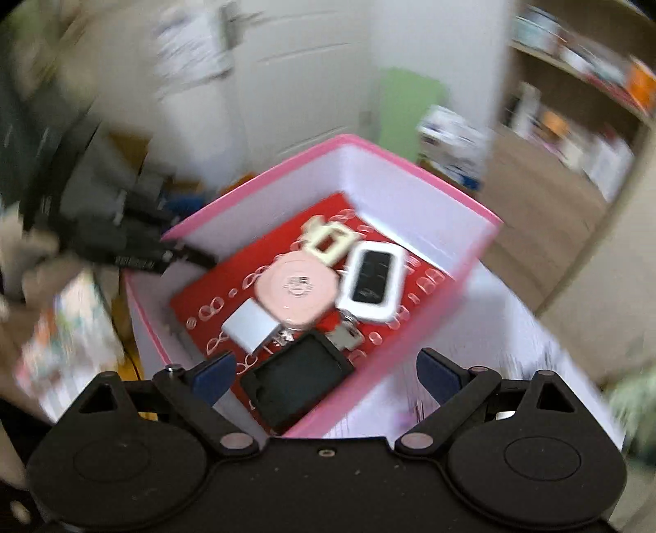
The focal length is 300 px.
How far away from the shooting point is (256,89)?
3.574ft

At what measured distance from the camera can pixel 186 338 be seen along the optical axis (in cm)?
28.4

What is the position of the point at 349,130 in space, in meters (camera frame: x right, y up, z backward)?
(0.133, 0.865, -1.562)

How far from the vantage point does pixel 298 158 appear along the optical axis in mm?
315

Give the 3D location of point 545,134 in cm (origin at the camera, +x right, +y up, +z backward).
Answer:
(72.8, 49.8, -72.6)

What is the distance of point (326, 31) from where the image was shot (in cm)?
104.6

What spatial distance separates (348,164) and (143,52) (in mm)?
1007

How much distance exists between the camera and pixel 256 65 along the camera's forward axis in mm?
1005

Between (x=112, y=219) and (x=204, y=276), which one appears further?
(x=204, y=276)

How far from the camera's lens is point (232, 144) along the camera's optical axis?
3.966 ft

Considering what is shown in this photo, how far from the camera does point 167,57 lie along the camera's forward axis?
2.514 feet

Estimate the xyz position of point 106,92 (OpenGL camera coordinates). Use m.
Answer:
(-0.781, 0.684, -0.710)

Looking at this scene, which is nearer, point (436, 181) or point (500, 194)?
point (436, 181)

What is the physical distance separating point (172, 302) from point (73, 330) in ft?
3.057

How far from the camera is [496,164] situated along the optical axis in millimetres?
863

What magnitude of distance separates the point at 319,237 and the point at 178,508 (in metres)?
0.308

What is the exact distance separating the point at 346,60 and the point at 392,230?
135.3cm

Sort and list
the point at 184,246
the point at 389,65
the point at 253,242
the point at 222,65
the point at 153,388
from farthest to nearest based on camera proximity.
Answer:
the point at 389,65
the point at 222,65
the point at 253,242
the point at 184,246
the point at 153,388

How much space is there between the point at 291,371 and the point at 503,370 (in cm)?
22.0

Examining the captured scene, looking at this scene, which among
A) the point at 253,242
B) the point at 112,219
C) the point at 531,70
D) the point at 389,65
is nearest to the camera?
the point at 112,219

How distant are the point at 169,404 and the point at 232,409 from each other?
0.200 m

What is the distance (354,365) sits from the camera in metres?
0.279

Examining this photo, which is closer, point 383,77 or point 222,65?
point 222,65
